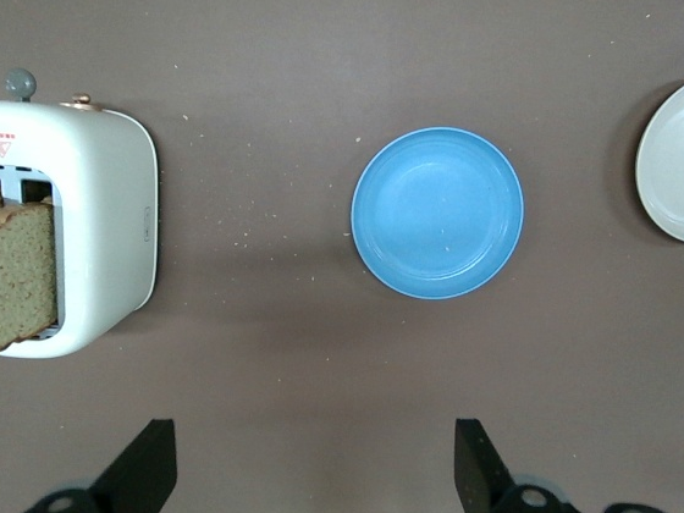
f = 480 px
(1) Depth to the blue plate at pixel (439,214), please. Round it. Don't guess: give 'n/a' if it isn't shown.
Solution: 56 cm
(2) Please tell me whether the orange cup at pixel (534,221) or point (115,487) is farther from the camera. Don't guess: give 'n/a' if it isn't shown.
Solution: n/a
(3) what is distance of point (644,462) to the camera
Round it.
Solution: 65 cm
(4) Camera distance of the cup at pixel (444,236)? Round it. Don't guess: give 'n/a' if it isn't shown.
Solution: n/a
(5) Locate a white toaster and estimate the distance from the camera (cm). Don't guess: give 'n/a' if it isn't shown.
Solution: (99,231), 42 cm
